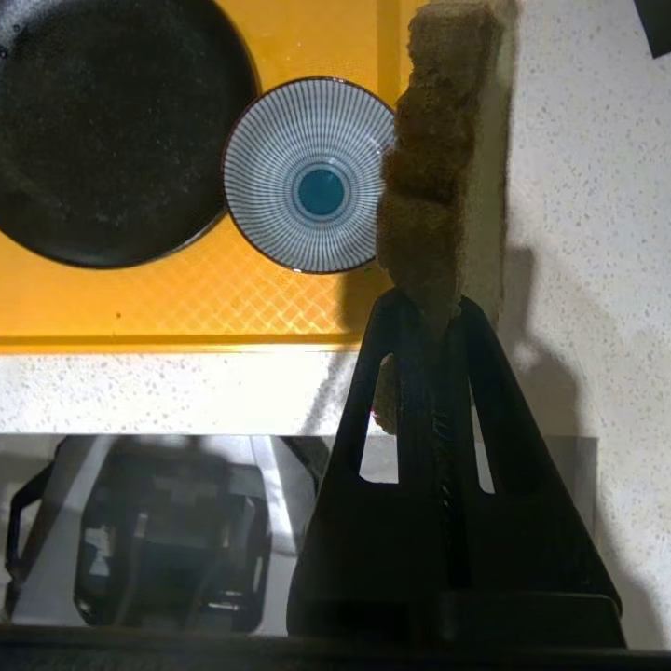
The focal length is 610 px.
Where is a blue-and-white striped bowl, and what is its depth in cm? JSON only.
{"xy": [312, 133], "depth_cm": 39.9}
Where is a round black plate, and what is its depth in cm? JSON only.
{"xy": [97, 91], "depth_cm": 40.2}
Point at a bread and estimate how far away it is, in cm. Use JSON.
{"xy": [441, 208], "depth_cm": 9.6}
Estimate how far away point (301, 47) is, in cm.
41.8
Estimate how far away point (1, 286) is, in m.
0.414
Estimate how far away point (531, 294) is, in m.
0.434
